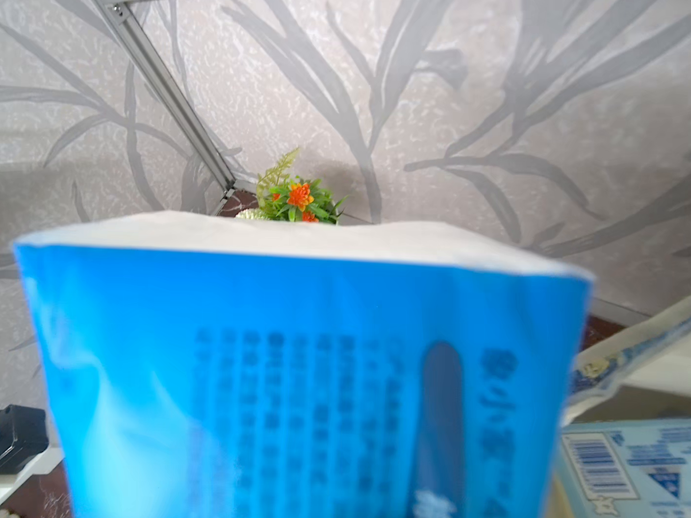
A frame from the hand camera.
Question: which is nearer, the paler blue pack at (661, 477) or pixel (677, 324)
Answer: pixel (677, 324)

Question: Is the separation between pixel (222, 153) and the camera under 500 mm?
Answer: nope

Question: Quick check: how far is the paler blue pack at (661, 477) from pixel (510, 185)?
Answer: approx. 273 mm

Question: How distant is pixel (118, 168) from pixel (306, 90)?
Answer: approx. 388 mm

Question: How far away does pixel (510, 185) sit from the point where this was shot?
Answer: approx. 418 mm

